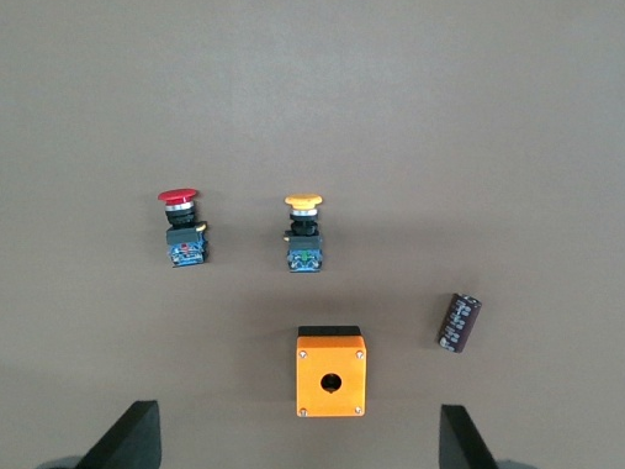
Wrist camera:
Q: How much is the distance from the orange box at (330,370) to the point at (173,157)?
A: Approx. 0.277 m.
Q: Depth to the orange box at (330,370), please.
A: Approx. 0.489 m.
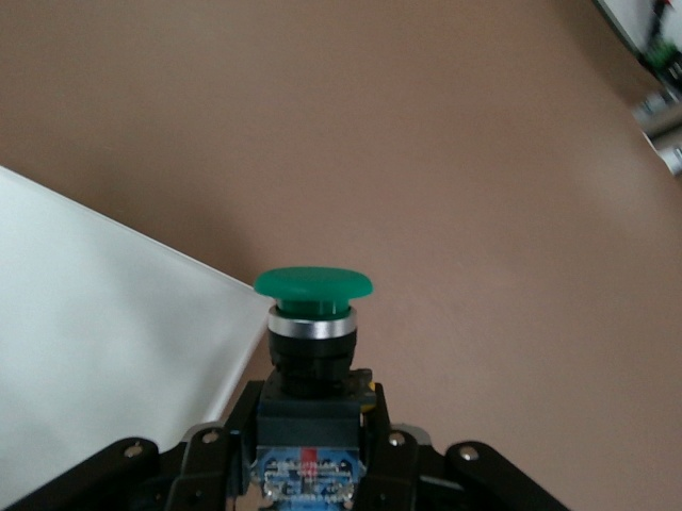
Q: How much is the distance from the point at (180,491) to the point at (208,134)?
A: Approx. 0.350 m.
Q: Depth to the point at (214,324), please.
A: Approx. 0.317 m.
